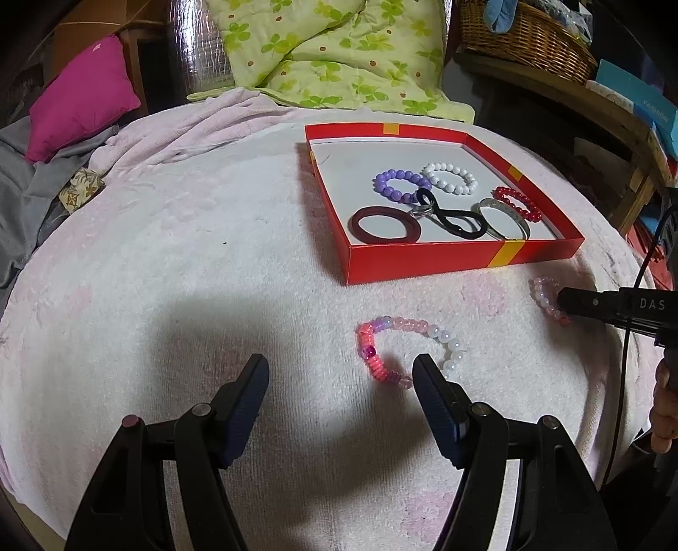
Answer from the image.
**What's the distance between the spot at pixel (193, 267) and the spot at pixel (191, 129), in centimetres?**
38.9cm.

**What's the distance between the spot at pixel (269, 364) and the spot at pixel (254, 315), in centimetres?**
3.5cm.

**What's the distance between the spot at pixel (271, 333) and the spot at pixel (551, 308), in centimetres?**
21.0cm.

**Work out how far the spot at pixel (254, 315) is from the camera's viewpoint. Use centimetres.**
15.6cm.

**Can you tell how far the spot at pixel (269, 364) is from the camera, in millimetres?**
137mm.

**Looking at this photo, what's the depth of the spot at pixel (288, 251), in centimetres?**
19.2cm.

